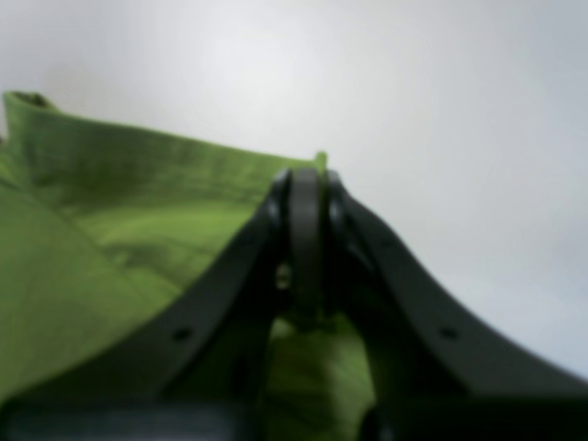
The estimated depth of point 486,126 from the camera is 119 millimeters.
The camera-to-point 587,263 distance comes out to 111 millimeters.
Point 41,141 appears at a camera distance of 127 millimeters.
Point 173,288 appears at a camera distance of 124 millimeters.
